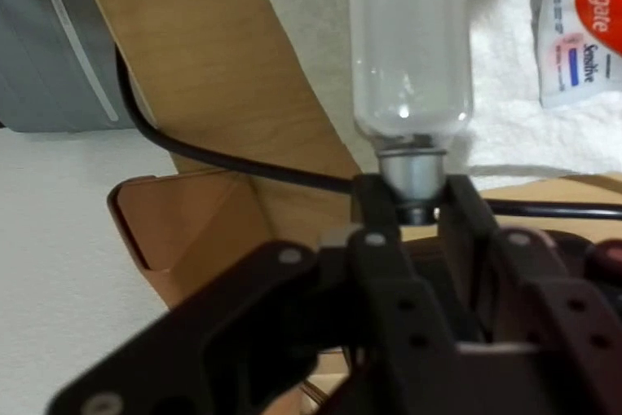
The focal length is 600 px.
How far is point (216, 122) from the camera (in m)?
0.276
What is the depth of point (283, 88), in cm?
26.0
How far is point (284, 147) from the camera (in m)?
0.284
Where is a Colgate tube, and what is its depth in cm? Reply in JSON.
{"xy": [593, 13], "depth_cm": 21.3}
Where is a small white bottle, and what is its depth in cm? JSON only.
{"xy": [410, 34], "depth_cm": 15.5}
